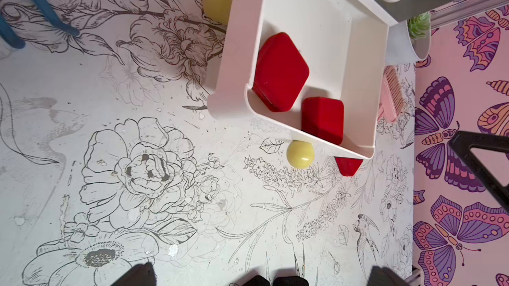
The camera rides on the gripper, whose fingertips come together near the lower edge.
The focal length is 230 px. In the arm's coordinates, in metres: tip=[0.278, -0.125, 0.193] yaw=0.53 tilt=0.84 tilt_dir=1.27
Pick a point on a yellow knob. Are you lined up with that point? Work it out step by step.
Yellow knob: at (300, 154)
Going straight down, the gripper lands at: (149, 209)
Gap right in the image ≈ 0.113 m
Gap up in the image ≈ 0.053 m
Image right, in the arm's axes = (cos(yaw), sin(yaw)) = (cos(0.53), sin(0.53)) = (0.863, 0.506)
Image up, in the arm's axes = (-sin(yaw), cos(yaw)) = (-0.506, 0.863)
Move = gap right * image right + gap up * image up = 0.113 * (0.863, 0.506) + 0.053 * (-0.506, 0.863) = (0.071, 0.103) m
Goal = tip + move = (0.278, -0.125) + (0.071, 0.103) = (0.349, -0.022) m
Length of the move = sqrt(0.071^2 + 0.103^2) = 0.125 m
Lined up (within 0.02 m)? 0.125 >= 0.02, so no
